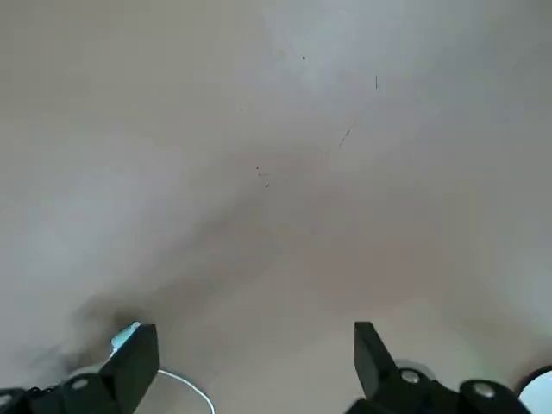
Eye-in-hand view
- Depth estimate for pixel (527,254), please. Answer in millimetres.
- Looks like 498 mm.
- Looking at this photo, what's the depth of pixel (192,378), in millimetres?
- Approximately 577 mm.
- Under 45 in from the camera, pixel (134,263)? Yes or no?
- yes
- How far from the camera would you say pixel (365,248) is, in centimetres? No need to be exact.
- 50 cm, roughly.
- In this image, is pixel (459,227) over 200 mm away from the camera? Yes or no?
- yes
